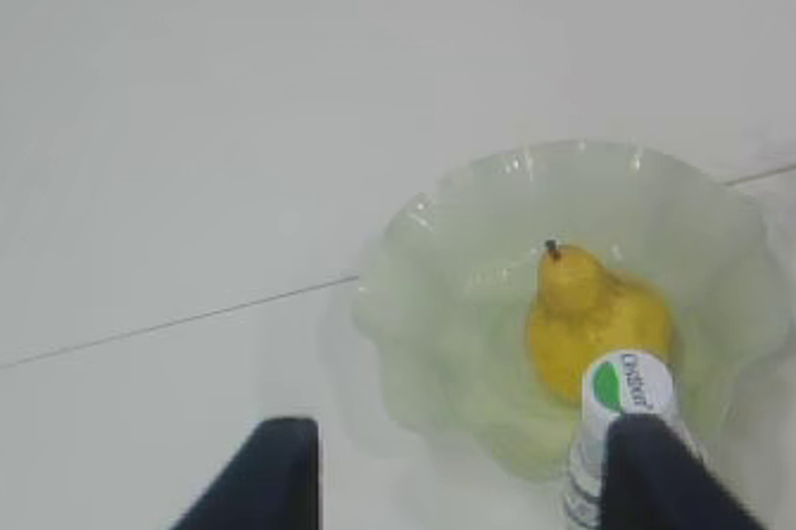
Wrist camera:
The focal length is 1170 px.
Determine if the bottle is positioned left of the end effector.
no

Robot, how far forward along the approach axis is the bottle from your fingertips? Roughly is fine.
~10 inches

